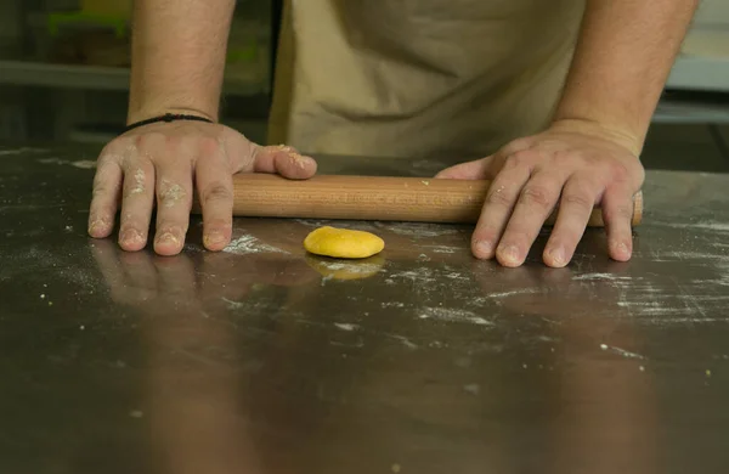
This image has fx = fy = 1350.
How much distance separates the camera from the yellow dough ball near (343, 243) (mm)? ~900 mm.
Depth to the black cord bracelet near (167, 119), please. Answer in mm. ~1041 mm.
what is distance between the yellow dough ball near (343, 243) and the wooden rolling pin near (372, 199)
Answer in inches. ~3.4 in.
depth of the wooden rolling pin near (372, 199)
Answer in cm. ~97.7 cm.
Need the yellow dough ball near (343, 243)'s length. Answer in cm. ~5.4 cm.
